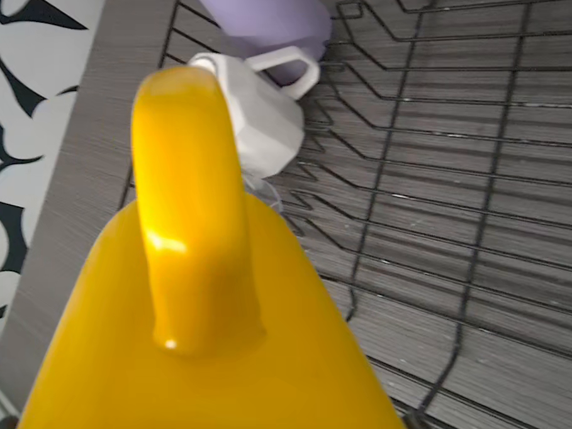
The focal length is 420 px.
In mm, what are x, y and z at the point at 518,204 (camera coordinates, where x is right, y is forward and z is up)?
(163, 341, 8)

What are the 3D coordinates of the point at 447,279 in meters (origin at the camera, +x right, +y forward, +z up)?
(0.116, 0.345, -0.045)

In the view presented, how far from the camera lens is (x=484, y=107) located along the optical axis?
0.361 meters

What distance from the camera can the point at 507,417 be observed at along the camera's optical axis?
0.320 metres

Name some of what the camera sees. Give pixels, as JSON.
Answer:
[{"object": "yellow mug", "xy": [207, 402]}]

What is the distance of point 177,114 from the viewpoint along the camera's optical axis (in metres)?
0.078

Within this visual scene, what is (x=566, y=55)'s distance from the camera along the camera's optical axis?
0.344 metres

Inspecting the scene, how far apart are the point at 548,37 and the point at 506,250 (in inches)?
6.04

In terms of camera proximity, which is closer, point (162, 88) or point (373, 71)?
point (162, 88)

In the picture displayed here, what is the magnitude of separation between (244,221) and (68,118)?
720 mm

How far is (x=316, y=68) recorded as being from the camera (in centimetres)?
37.5

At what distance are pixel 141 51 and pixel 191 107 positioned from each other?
0.566 metres

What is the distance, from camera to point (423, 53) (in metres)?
0.389

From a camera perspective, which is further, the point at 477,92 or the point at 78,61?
the point at 78,61

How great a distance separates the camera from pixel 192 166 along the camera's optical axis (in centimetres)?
7.5

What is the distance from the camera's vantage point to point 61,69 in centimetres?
64.6

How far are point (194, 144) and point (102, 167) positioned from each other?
1.810 ft

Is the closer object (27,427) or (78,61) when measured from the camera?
(27,427)
